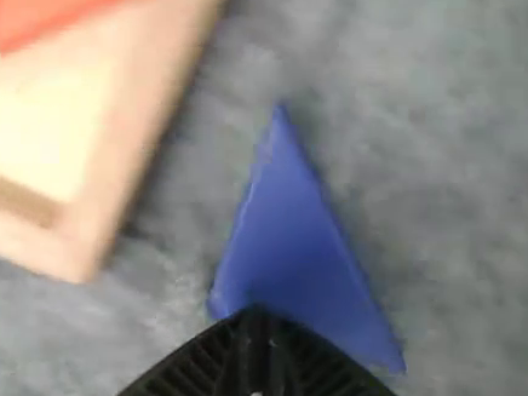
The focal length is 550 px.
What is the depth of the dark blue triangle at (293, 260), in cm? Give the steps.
Real span ≈ 3.5 cm
Opposite edges: (207, 301), (346, 235)
Span in pixels = sqrt((346 - 207)^2 + (301 - 235)^2) = 154 px
Distance = focal length * real span / span in pixels = 550 * 3.5 / 154 = 12.5 cm
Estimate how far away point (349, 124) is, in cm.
11.2
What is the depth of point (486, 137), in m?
0.113
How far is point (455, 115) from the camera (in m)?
0.112
